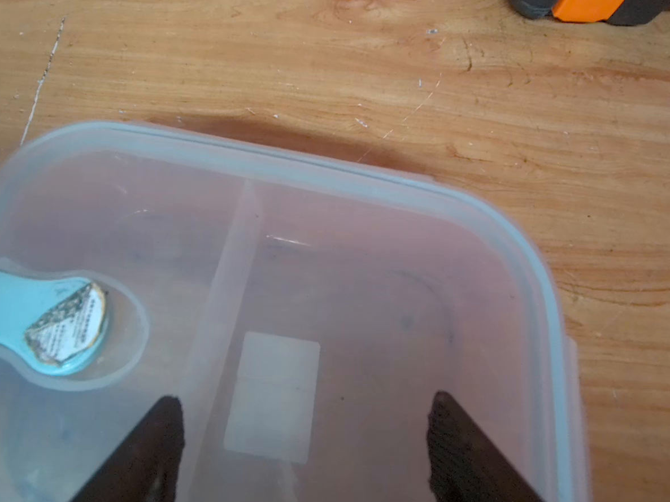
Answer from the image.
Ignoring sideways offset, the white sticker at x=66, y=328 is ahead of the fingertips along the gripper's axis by 2.5 inches.
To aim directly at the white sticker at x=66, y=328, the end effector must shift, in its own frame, down.
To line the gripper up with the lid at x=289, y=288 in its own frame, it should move 0.4 inches to the left and 1.2 inches down.
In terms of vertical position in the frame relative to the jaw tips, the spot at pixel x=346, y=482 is further down.
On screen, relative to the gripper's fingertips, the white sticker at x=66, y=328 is higher.
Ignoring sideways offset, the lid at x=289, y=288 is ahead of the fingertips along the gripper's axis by 3.4 inches.
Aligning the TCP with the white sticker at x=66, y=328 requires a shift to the left.
